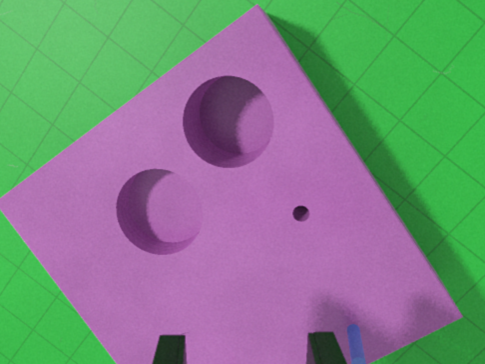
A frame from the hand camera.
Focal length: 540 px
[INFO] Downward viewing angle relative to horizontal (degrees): 76
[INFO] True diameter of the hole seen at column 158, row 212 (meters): 0.03
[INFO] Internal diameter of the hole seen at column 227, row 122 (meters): 0.03
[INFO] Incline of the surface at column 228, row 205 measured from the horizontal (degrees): 0
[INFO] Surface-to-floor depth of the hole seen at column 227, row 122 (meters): 0.03
